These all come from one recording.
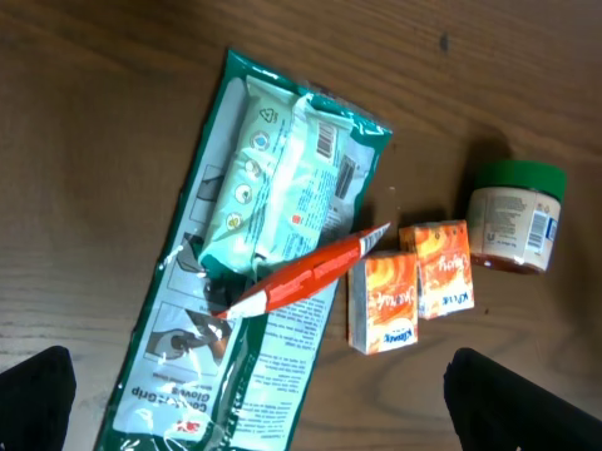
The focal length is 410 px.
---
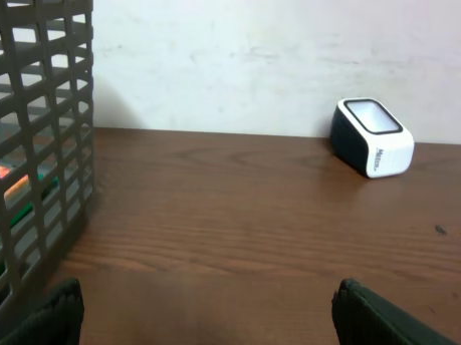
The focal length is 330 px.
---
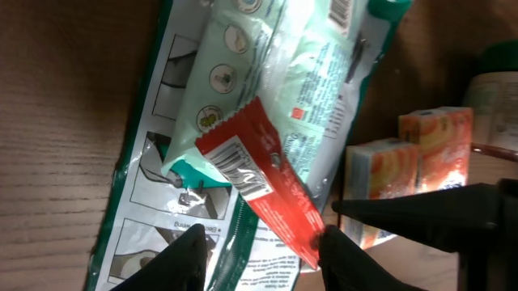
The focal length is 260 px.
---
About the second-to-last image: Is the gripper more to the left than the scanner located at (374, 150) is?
yep
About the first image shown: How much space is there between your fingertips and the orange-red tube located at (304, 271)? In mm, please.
The fingertips are 174 mm from the orange-red tube located at (304, 271).
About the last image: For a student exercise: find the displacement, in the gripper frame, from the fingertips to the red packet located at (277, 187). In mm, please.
8 mm right, 2 mm up and 29 mm forward to get there.
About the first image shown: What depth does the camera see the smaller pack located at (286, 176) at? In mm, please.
Somewhere near 266 mm.
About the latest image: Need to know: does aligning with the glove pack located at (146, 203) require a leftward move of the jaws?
yep
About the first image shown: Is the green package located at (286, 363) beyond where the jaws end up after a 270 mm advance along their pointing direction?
nope
